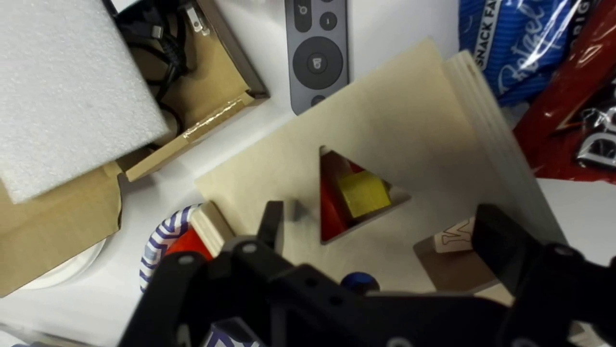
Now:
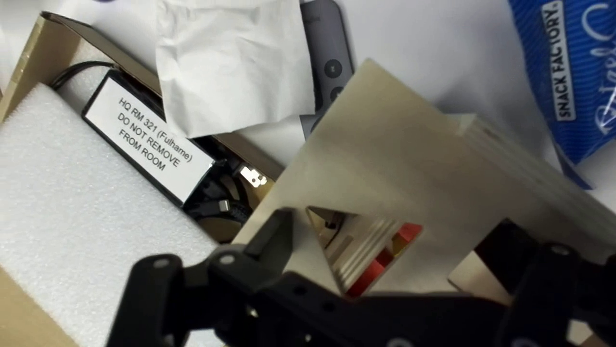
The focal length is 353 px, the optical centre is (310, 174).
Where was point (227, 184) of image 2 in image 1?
[170, 20]
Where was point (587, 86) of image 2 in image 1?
[504, 39]
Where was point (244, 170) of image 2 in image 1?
[191, 11]
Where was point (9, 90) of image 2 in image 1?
out of view
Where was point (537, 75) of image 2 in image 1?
[468, 16]
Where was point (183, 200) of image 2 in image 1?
[118, 11]
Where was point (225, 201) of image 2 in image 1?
[159, 28]
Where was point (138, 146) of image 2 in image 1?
out of view
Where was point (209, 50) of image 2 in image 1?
out of view
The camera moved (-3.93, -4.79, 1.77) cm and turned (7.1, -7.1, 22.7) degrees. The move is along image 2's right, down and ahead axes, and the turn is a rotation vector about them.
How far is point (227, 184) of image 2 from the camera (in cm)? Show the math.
Same point in image 1: (170, 20)
Lens distortion: small
Without the rotation = (170, 20) rotated by (-7.1, 7.1, -22.7) degrees = (186, 126)
Parallax in y = 126 - 184 = -58 px
Pixels from centre = 126 - 174 = -48 px
Depth = (focal length · move down - pixels from centre · move ahead) / parallax = (353 · (-4.79) - (-48) · 1.77) / (-58) = (-1690.87 - (-84.96)) / (-58) = -1605.91 / (-58) = 27.7 cm
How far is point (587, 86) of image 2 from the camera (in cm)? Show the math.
Same point in image 1: (504, 39)
Lens distortion: small
Without the rotation = (504, 39) rotated by (-7.1, 7.1, -22.7) degrees = (490, 6)
Parallax in x = 490 - 587 = -97 px
Pixels from centre = 490 - 310 = 180 px
Depth = (focal length · move right - pixels from centre · move ahead) / parallax = (353 · (-3.93) - 180 · 1.77) / (-97) = (-1387.29 - 318.6) / (-97) = -1705.89 / (-97) = 17.6 cm
